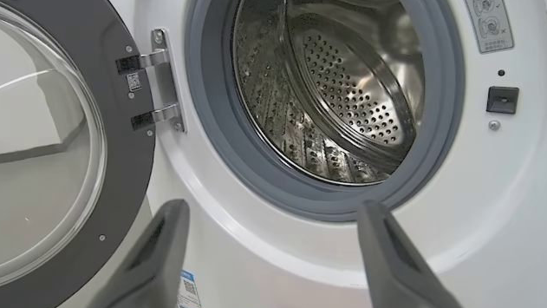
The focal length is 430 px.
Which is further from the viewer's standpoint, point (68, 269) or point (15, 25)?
point (68, 269)

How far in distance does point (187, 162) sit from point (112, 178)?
0.407 ft

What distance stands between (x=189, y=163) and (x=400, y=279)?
0.572m

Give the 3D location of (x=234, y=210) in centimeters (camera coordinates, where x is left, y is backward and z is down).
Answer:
(6.0, -61.1, 8.3)

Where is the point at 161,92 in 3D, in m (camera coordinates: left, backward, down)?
(0.156, -0.580, -0.083)

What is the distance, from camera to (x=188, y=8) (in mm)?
526

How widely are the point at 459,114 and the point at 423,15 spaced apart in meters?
0.094

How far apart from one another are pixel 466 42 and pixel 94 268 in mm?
498

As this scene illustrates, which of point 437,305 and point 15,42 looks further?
point 15,42

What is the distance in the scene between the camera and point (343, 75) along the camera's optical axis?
847 mm

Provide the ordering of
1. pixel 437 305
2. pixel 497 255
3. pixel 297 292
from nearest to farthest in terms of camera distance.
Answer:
pixel 437 305
pixel 497 255
pixel 297 292

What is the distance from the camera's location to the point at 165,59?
0.569 meters

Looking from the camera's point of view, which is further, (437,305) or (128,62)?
(128,62)

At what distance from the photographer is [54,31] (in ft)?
1.518

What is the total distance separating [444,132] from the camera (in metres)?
0.398

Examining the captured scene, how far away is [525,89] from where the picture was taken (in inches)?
13.74

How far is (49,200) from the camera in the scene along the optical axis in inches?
19.22

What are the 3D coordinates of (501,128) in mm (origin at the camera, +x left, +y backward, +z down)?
(-194, -371, -21)

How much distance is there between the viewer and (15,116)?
444 mm

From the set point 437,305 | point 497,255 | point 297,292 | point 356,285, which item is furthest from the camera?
point 297,292

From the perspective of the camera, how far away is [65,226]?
507 millimetres

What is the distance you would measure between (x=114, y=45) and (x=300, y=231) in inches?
12.95

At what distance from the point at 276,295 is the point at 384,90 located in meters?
0.432
